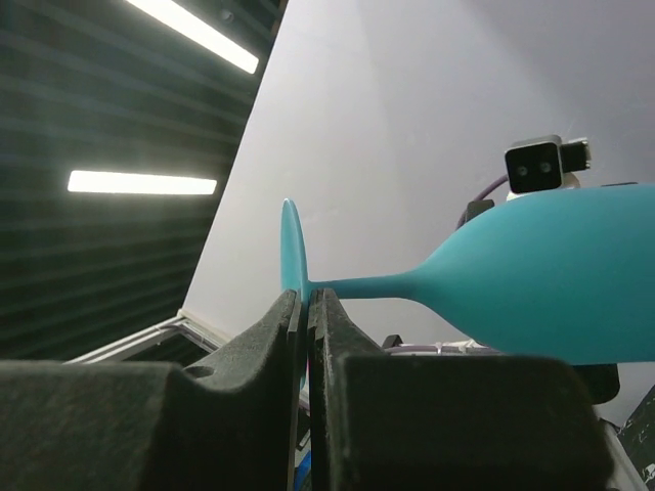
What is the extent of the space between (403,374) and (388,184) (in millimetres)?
821

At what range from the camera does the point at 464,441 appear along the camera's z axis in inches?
1.17

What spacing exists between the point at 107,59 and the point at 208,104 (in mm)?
912

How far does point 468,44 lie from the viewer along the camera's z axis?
0.743m

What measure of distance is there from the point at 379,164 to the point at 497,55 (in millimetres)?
291

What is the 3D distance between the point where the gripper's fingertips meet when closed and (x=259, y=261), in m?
0.837

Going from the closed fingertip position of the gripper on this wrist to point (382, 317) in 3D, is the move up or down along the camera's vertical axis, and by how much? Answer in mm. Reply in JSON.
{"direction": "down", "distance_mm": 128}

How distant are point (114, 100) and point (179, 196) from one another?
106.6 cm

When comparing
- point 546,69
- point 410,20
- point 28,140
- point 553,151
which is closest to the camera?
point 553,151

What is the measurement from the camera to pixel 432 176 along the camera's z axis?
801mm

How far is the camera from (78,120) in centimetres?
233.3

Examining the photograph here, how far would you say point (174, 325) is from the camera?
1.048m

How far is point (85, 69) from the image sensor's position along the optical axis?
2223 mm

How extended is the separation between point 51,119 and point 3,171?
1.231 feet

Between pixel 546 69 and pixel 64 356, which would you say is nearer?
pixel 546 69

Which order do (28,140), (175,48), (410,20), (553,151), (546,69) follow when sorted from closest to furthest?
(553,151) → (546,69) → (410,20) → (28,140) → (175,48)

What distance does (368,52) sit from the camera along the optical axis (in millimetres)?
804

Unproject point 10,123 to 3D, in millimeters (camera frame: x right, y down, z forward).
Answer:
(-1636, -650, 2051)

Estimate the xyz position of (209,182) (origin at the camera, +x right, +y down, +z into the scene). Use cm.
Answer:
(-104.3, -58.5, 352.4)

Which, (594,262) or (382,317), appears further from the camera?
(382,317)

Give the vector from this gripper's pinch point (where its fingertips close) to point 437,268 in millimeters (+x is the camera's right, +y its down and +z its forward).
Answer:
(53, -9, 17)

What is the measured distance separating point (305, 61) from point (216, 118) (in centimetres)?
269.1

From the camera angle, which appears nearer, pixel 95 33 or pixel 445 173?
pixel 445 173

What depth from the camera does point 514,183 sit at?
0.355 meters

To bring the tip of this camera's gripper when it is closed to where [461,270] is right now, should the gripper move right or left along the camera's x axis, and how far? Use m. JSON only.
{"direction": "right", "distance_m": 0.061}

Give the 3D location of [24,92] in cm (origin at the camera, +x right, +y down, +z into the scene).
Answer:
(-155.5, -80.2, 203.4)

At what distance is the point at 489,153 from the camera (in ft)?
2.491
